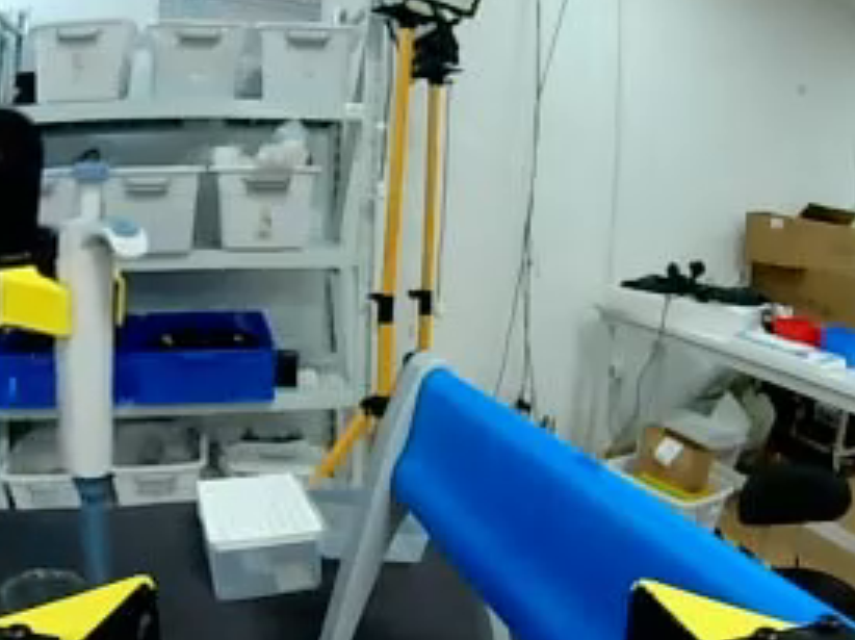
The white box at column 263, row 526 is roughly 103 mm across.
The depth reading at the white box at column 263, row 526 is 573 mm.
